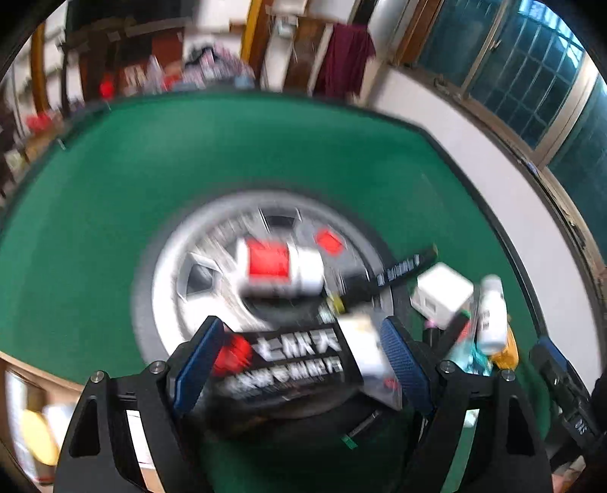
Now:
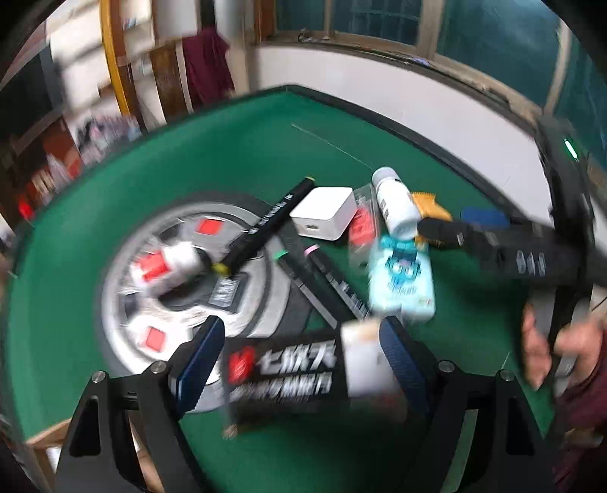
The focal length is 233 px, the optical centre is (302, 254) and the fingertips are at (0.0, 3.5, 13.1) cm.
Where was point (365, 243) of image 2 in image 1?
[458, 341]
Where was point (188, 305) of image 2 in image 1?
[277, 321]
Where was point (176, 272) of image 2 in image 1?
[292, 285]
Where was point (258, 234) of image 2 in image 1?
[381, 284]
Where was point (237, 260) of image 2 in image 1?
[353, 299]
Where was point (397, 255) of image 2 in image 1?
[474, 364]
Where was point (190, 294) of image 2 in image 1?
[283, 308]
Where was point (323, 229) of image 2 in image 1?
[439, 314]
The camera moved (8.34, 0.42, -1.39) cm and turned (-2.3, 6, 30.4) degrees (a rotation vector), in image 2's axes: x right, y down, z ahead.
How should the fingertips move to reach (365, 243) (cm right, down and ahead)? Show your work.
In image 1: (458, 341)
Lens distortion: too large to triangulate
Estimated depth ~ 19.0 cm
Right of the camera ~ 5.3 cm
Down from the camera ~ -0.9 cm
From the fingertips = (right, down, depth) - fingertips = (5.3, -0.9, 19.0) - (0.0, 3.5, 13.1) = (5.3, -4.4, 5.9) cm
Would closing now pinch that exact spot? no
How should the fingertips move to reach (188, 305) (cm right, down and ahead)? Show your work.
In image 1: (277, 321)
Lens distortion: too large to triangulate
Estimated depth ~ 16.6 cm
Right of the camera ~ -9.0 cm
Down from the camera ~ 4.1 cm
From the fingertips = (right, down, depth) - fingertips = (-9.0, 4.1, 16.6) - (0.0, 3.5, 13.1) = (-9.0, 0.6, 3.5) cm
Would closing now pinch that exact spot? no
